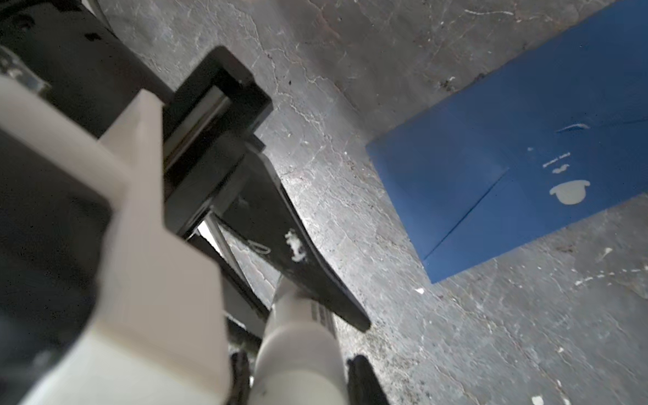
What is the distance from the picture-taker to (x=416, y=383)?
0.977ft

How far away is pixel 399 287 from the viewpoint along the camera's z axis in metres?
0.297

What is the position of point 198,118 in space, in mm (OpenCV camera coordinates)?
(-39, -24, 108)

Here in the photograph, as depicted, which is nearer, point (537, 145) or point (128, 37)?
point (537, 145)

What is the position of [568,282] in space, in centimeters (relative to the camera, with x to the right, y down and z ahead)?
(16.3, 4.9, 26.6)

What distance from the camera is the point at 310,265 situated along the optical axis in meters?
0.126

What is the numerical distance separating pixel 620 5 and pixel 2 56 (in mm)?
336

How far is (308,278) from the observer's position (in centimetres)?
12.8

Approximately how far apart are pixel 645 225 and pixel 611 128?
0.061 metres

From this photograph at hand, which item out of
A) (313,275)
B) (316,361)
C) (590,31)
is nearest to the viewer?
(316,361)

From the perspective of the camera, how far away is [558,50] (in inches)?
10.07

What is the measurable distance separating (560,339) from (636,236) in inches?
3.13

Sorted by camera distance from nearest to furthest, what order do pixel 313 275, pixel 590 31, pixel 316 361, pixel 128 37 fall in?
pixel 316 361
pixel 313 275
pixel 590 31
pixel 128 37

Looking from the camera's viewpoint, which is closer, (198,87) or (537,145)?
(198,87)

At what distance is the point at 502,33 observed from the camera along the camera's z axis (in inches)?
10.46

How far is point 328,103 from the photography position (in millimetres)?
304

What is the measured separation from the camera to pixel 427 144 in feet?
0.927

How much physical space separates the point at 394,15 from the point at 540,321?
0.234 m

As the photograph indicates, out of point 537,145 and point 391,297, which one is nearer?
point 537,145

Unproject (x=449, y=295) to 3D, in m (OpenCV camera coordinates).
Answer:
(0.091, 0.063, 0.288)

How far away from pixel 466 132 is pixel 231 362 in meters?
0.238

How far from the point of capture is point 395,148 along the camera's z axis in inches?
11.42

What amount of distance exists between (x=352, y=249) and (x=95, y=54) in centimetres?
22.9
